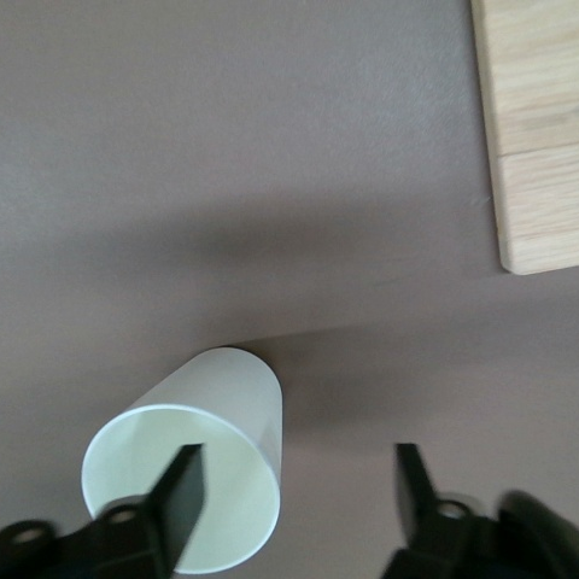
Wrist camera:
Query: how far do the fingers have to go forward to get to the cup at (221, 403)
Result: About 1.7 cm, forward only.
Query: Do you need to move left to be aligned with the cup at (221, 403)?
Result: yes
